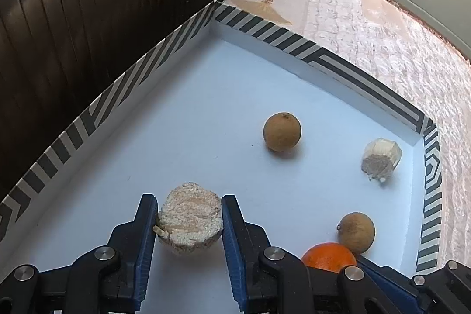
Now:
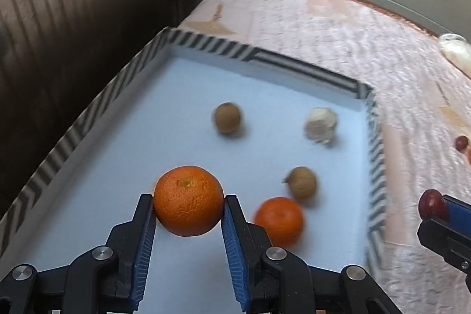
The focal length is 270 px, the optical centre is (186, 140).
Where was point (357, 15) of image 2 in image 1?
[409, 29]
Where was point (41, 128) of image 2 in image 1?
[45, 98]
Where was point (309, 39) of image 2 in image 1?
[365, 47]
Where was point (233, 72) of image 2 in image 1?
[287, 70]
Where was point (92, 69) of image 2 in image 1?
[115, 36]
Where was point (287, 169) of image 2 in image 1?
[342, 211]
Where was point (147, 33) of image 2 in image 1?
[181, 4]
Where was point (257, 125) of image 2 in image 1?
[311, 145]
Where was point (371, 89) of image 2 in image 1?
[433, 126]
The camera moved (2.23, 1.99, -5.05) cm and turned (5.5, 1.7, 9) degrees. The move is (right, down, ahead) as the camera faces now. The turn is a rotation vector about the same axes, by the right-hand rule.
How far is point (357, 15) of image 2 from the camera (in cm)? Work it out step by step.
Match in image 1: (409, 29)
Lens distortion: too large to triangulate
Estimated depth ≈ 40.9 cm
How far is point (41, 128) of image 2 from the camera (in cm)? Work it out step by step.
Match in image 1: (45, 98)
Lens distortion: too large to triangulate
Estimated depth ≈ 30.3 cm
